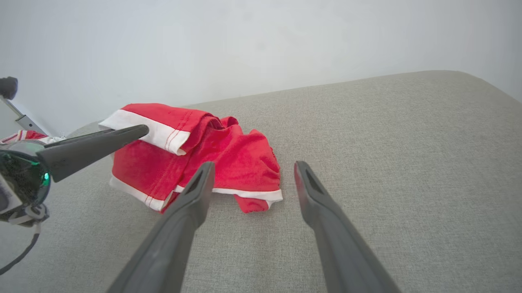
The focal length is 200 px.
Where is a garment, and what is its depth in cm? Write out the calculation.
Pixel: (191, 138)
Opposite edges: (113, 157), (276, 159)
Size in the image = sqrt((276 - 113)^2 + (159 - 157)^2) = 163 px
True size ≈ 18.0 cm
Distance = focal length * true size / size in the image = 200 * 18.0 / 163 = 22.1 cm
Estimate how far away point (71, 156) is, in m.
0.15
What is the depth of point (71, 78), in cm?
68.5
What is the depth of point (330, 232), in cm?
7.0
